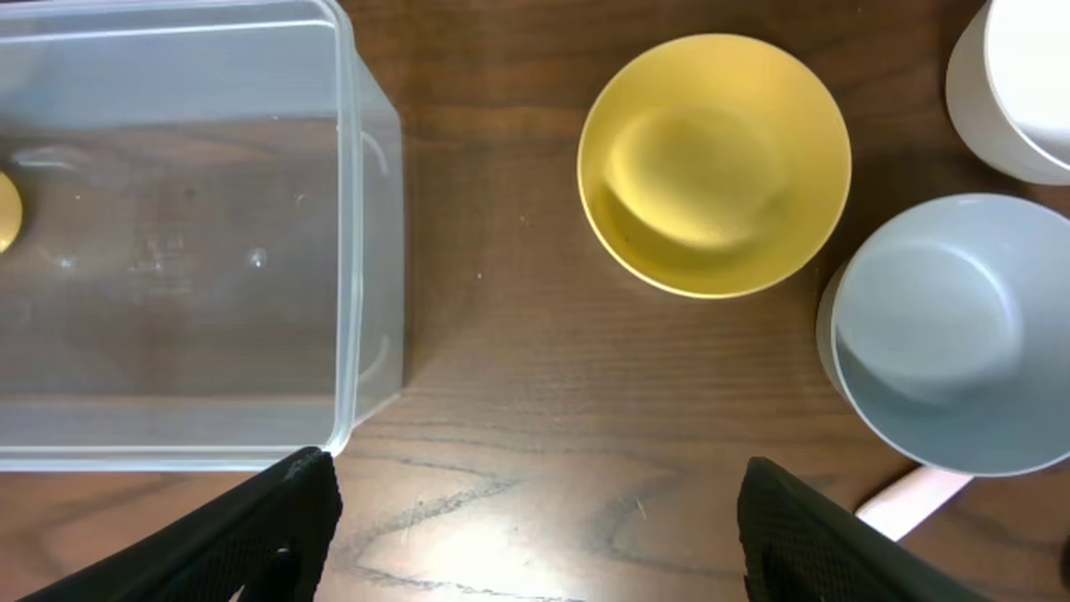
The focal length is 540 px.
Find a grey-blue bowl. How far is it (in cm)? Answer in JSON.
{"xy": [945, 336], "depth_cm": 26.9}
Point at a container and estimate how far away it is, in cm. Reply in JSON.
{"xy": [355, 201], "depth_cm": 20.8}
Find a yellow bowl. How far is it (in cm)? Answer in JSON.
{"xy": [718, 161], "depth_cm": 28.3}
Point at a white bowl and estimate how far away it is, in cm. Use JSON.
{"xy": [1020, 84], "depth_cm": 27.1}
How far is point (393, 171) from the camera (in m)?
0.294
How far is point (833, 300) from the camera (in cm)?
24.0
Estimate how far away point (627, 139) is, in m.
0.287
